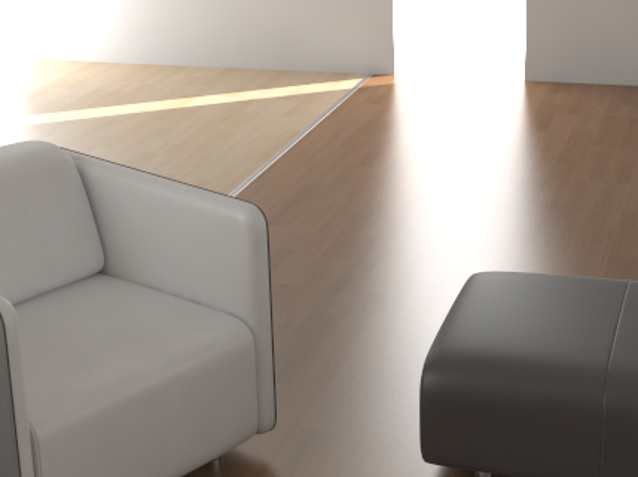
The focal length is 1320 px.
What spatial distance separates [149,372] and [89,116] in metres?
3.67

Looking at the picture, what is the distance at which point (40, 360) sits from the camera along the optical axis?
9.93 feet

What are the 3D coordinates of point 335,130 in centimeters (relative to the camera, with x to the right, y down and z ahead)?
(8, -51, 611)

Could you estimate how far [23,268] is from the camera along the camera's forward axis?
3348 millimetres

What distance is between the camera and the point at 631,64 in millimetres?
6677

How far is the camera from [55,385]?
290 centimetres

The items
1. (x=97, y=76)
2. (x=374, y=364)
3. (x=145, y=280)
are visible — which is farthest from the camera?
(x=97, y=76)

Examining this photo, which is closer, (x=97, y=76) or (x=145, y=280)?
(x=145, y=280)

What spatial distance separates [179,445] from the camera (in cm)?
309

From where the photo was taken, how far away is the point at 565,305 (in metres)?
3.31

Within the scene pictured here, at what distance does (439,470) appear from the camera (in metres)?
3.27

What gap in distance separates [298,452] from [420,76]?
3969 millimetres

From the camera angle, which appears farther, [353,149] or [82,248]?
[353,149]

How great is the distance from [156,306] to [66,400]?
504mm

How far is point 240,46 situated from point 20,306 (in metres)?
4.15

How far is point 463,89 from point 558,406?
3.91 metres

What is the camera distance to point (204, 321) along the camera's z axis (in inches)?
126

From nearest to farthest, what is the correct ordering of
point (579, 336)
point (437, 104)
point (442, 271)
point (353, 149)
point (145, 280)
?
point (579, 336), point (145, 280), point (442, 271), point (353, 149), point (437, 104)

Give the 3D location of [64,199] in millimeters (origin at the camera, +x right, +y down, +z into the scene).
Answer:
(-669, -102, 3454)

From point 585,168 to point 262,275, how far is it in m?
2.62

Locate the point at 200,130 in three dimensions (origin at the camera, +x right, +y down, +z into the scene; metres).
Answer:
(-0.56, -0.51, 6.18)

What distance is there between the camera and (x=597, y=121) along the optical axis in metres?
6.12

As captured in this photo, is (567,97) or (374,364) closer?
(374,364)
